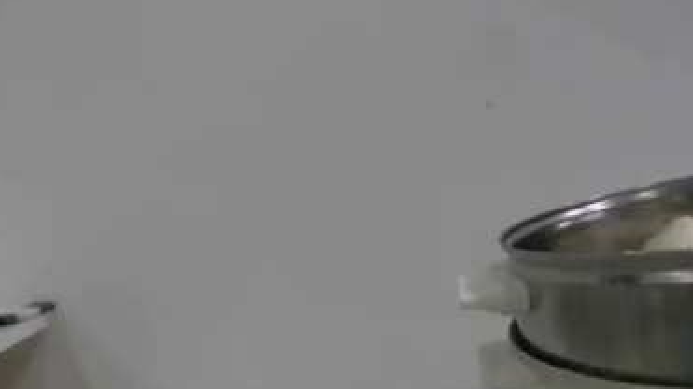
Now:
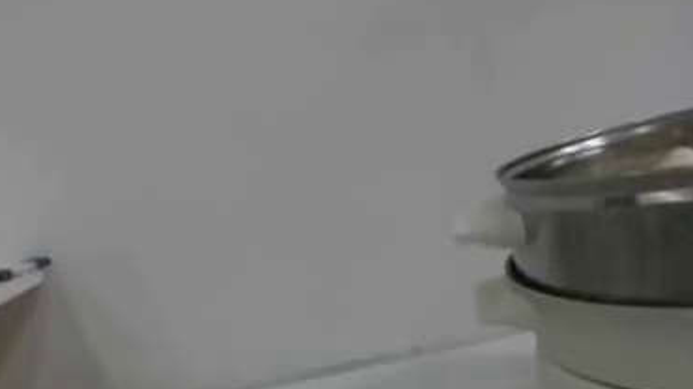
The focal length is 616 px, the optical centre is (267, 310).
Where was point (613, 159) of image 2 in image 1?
[616, 222]
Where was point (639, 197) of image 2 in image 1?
[643, 276]
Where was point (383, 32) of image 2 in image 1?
[389, 91]
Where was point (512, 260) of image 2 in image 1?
[516, 326]
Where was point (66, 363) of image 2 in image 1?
out of view
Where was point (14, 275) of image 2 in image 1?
[18, 320]
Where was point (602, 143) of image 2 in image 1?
[605, 207]
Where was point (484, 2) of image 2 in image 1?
[488, 65]
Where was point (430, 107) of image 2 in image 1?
[435, 164]
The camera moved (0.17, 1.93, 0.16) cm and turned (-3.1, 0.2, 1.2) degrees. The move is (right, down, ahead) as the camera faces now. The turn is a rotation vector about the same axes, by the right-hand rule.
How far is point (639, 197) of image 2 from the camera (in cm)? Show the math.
Match in image 1: (643, 276)
Lens distortion: small
Corrected for the turn = (643, 276) rotated by (3.1, -0.2, -1.2) degrees = (641, 235)
Shift in y = 235 − 197 = 38 px
Pixels from centre = 235 − 310 = -75 px
Depth = (focal length × move down − pixels from centre × move ahead) ÷ shift = (616 × 1.93 − (-75) × 0.16) ÷ 38 = (1188.88 − (-12)) ÷ 38 = 1200.88 ÷ 38 = 31.6 cm
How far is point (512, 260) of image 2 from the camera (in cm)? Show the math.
Match in image 1: (516, 326)
Lens distortion: small
Corrected for the turn = (516, 326) rotated by (3.1, -0.2, -1.2) degrees = (514, 287)
Shift in y = 287 − 260 = 27 px
Pixels from centre = 287 − 310 = -23 px
Depth = (focal length × move down − pixels from centre × move ahead) ÷ shift = (616 × 1.93 − (-23) × 0.16) ÷ 27 = (1188.88 − (-3.68)) ÷ 27 = 1192.56 ÷ 27 = 44.2 cm
